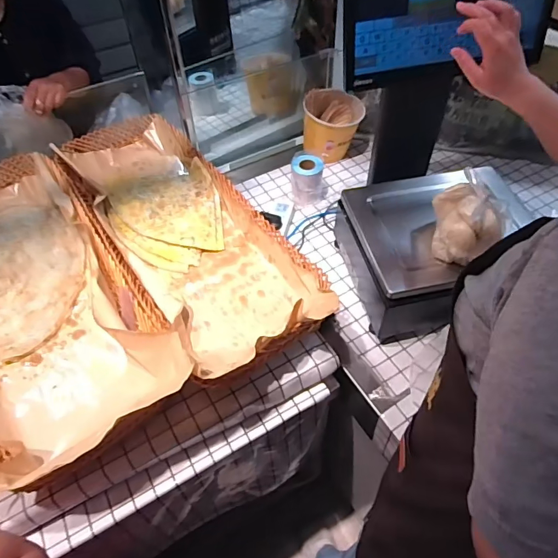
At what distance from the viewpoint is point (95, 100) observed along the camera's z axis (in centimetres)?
114.3

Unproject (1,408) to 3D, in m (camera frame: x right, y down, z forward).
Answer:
(-0.448, 0.213, 0.696)

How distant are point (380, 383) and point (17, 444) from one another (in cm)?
62.4

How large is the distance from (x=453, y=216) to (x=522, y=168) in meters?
0.643

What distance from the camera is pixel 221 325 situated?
819 millimetres

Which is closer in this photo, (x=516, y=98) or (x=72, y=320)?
(x=516, y=98)

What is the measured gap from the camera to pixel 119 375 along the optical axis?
77.7 cm

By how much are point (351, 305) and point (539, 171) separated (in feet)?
2.303

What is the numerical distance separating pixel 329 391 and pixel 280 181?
2.009ft

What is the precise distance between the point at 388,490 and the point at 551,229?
46.6 cm

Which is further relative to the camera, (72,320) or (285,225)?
(285,225)

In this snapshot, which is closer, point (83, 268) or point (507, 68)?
point (507, 68)

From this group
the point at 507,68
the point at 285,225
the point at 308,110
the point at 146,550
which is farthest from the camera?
the point at 308,110

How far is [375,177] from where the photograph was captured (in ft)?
3.288

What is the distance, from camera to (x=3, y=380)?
74.8 cm

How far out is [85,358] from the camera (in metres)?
0.797

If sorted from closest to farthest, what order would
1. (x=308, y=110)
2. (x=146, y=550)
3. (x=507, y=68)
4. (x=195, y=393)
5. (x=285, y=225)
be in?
(x=507, y=68) → (x=195, y=393) → (x=146, y=550) → (x=285, y=225) → (x=308, y=110)

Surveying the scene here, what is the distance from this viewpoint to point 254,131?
1.301 metres

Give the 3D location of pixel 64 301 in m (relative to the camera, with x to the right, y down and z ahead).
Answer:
(-0.427, 0.049, 0.866)

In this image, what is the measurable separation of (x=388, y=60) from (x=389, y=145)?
23.1 centimetres

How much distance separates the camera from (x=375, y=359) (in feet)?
2.790

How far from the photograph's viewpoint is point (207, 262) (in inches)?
36.72

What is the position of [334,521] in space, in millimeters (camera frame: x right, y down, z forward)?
(186, 810, 1395)
